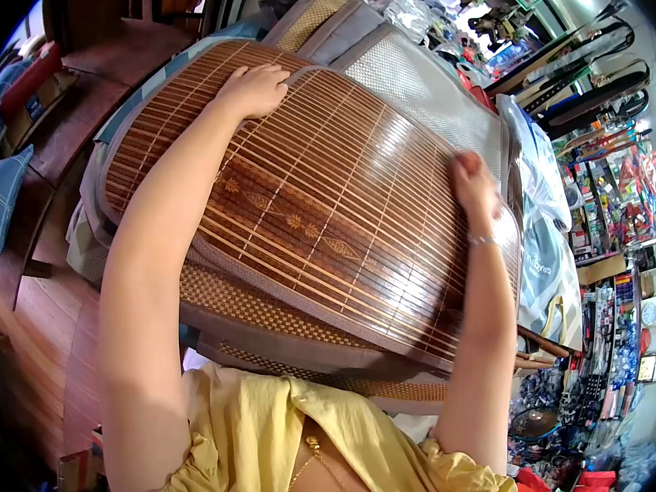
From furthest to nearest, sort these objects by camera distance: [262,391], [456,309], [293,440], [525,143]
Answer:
[525,143]
[456,309]
[262,391]
[293,440]

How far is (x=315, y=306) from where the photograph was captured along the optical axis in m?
0.272

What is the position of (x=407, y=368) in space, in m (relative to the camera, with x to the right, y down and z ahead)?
(0.117, 0.181, 0.328)

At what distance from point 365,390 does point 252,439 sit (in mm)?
222

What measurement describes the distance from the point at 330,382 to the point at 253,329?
5.79 inches

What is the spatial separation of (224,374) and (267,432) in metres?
0.142

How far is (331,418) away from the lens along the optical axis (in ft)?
0.744

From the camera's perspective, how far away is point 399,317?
0.997 ft

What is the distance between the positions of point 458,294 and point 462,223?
12.6cm

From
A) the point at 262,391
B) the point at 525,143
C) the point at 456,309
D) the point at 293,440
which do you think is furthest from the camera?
the point at 525,143

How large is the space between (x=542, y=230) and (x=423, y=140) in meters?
0.526

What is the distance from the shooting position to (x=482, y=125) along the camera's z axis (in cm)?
55.9

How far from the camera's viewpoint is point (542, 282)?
52.3 cm

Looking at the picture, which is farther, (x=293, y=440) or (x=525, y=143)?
(x=525, y=143)

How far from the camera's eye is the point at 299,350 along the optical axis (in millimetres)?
305

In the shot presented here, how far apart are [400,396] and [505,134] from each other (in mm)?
760

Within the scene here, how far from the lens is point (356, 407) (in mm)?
250

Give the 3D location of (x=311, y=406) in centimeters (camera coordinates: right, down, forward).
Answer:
(-2.0, 17.6, 23.5)

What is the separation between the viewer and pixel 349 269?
0.956ft

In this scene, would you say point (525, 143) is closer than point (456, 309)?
No

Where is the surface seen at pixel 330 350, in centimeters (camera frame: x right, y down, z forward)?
(0.3, 13.3, 30.4)

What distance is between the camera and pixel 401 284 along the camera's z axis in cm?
31.1
